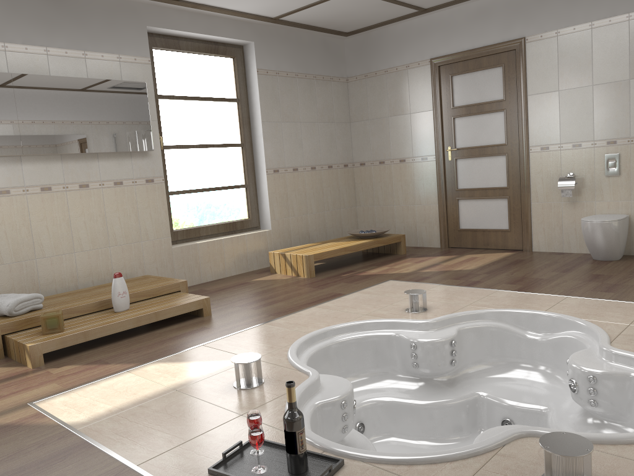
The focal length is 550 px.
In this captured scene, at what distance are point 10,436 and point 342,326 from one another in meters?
1.89

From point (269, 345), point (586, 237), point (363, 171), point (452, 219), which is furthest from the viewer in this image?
point (363, 171)

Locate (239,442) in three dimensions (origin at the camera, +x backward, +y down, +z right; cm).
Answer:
(-202, 75, -28)

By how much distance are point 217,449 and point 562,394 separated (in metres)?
2.10

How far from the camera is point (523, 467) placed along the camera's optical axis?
178cm

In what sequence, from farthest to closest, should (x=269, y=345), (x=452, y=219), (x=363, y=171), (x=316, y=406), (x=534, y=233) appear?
(x=363, y=171), (x=452, y=219), (x=534, y=233), (x=269, y=345), (x=316, y=406)

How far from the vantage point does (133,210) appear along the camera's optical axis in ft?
16.0

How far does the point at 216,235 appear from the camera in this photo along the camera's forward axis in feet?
18.9

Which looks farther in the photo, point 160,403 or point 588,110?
point 588,110

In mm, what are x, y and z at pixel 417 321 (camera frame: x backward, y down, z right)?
(-3442, 526, 631)

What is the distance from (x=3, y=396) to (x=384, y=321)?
217cm

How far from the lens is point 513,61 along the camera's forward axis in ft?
18.1

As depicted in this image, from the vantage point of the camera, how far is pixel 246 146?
5990mm

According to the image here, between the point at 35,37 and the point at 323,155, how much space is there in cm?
335

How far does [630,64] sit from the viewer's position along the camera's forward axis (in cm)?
482

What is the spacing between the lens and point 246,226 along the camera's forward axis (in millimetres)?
6015

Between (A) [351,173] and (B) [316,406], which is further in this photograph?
(A) [351,173]

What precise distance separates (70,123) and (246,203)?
2.12 meters

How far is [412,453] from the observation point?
6.16ft

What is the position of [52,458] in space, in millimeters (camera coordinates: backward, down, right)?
(-2099, 842, -1010)

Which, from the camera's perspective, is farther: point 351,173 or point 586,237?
point 351,173

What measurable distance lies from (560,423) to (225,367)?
5.85ft

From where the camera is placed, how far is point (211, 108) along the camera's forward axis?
5.68 meters
